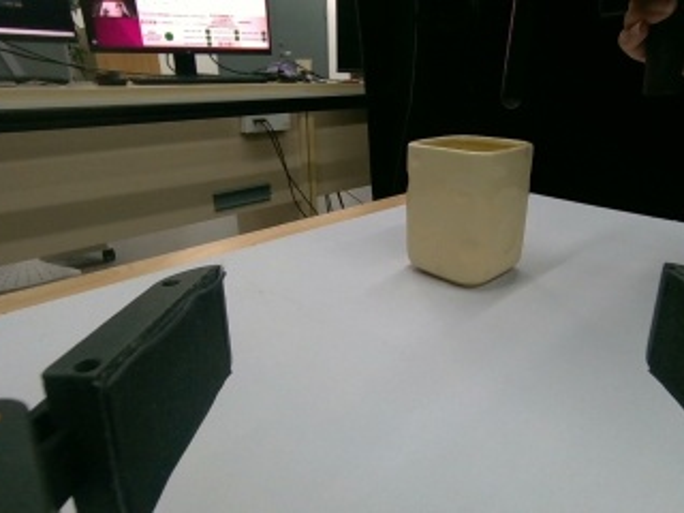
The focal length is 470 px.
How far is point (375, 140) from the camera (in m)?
1.514
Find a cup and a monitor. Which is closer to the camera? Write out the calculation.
Cup: at (471, 169), depth: about 33.8 cm
Monitor: at (184, 28), depth: about 159.6 cm
Comparison: 33.8 < 159.6
Closer: cup
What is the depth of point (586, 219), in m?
0.559
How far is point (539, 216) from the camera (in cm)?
56.5
